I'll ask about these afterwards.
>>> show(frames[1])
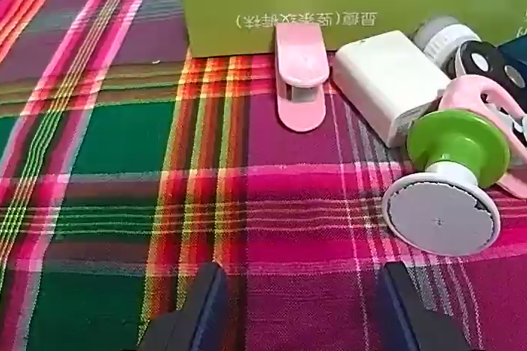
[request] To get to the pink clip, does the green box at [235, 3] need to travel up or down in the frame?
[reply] down
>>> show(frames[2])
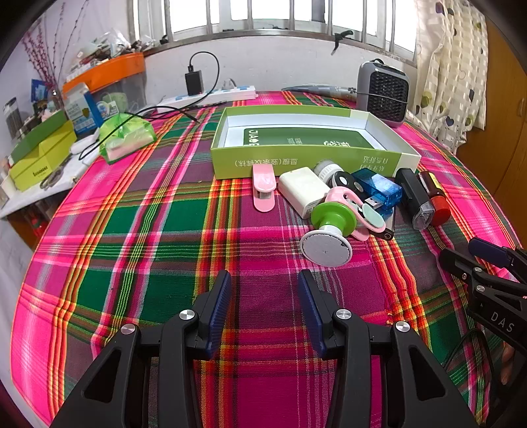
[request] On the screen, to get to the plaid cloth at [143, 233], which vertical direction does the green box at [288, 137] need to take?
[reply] down
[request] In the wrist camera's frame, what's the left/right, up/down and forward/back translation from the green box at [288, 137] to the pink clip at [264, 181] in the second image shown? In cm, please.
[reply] 3.4 centimetres left / 8.5 centimetres down / 10.0 centimetres back
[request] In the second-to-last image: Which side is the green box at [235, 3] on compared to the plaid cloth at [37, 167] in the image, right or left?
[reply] right
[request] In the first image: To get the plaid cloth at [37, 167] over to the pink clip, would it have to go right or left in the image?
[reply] right
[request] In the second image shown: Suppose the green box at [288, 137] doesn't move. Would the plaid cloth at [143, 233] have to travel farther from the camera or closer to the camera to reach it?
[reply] farther
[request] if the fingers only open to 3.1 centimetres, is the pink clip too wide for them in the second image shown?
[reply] nope
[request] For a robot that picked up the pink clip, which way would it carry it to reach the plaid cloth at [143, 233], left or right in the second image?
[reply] left
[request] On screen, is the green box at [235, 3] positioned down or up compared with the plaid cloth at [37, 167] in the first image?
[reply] up
